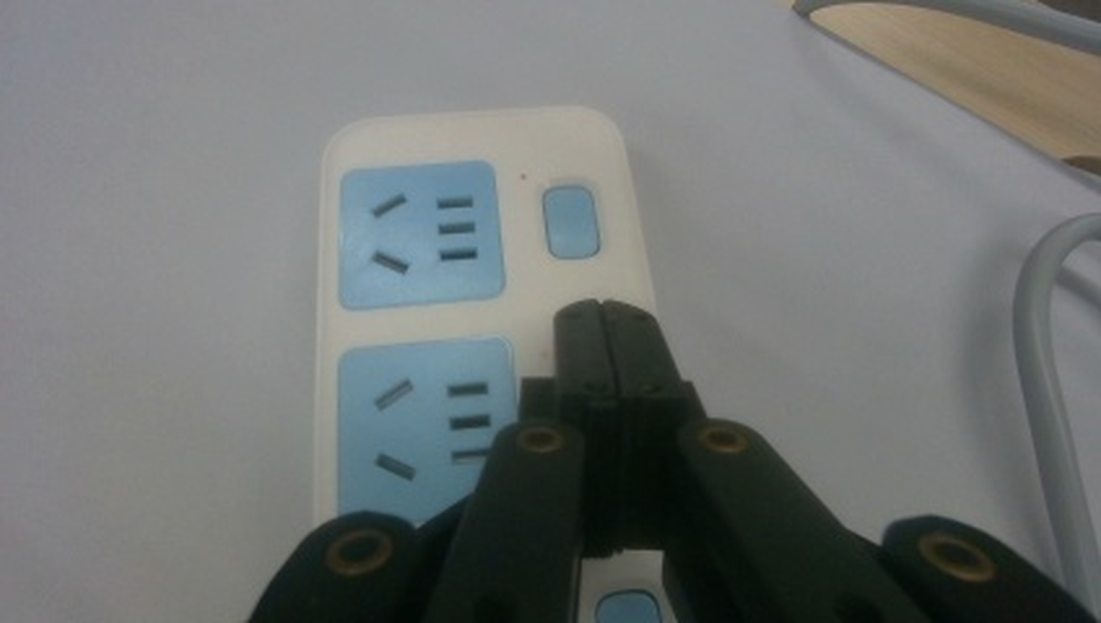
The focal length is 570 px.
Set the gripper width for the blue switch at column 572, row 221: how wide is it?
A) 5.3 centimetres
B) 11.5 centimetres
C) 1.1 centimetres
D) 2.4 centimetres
C
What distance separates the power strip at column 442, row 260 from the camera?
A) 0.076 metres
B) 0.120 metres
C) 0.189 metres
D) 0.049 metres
B
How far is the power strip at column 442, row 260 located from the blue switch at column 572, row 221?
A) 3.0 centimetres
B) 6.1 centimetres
A
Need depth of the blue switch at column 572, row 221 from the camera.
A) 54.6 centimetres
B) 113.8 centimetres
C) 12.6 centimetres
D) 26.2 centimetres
C
